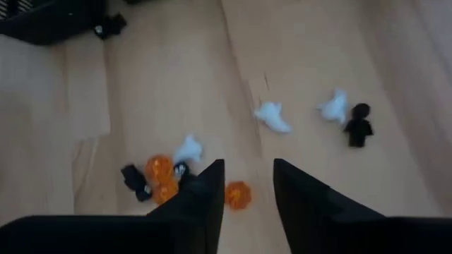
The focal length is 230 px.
Which side of the frame must the white ghost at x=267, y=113 be shifted toward so it is in line with the gripper?
left

If we drive the gripper forward 0.2 m, do the fingertips stop short of the point where they'd be even with the white ghost? Answer yes or no.
no

Would the gripper fingertips be able to reach the orange rounded decoration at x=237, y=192 by moving at most 0.06 m in a straight line? Answer yes or no.
no

